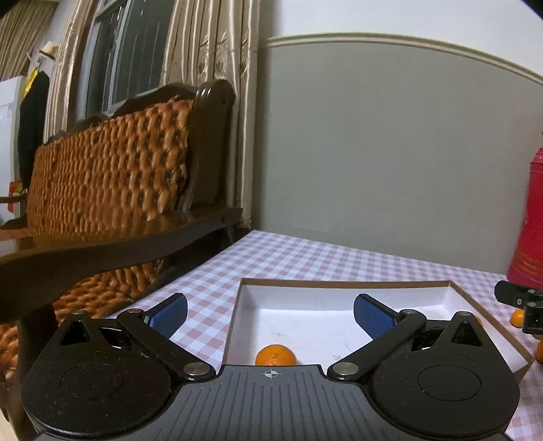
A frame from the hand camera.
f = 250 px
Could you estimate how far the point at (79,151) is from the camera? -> 76.4 centimeters
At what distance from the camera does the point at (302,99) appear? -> 59.0 centimeters
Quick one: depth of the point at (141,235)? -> 37.4 centimeters
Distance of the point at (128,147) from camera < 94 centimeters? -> yes
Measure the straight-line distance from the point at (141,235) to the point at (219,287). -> 15.3 centimeters
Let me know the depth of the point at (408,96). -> 47.8 centimeters
